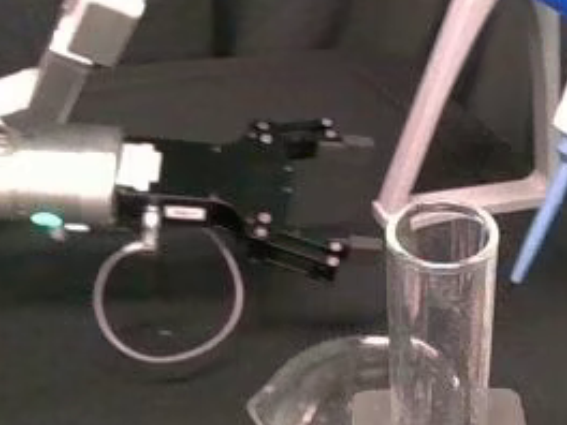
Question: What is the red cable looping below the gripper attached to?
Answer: The cable is grey, not red; it's attached to the gripper.

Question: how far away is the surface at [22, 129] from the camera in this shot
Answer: around 44.2 cm

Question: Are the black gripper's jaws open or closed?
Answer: Open

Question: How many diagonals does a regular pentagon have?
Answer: A regular pentagon has five diagonals.

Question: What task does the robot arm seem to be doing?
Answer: It seems to be handling laboratory glassware, perhaps reaching for a clear glass cylinder.

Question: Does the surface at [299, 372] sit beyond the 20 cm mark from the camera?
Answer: yes

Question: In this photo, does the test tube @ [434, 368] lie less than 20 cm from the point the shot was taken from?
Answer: yes

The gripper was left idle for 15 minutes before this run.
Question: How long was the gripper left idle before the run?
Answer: It was left idle for 15 minutes.

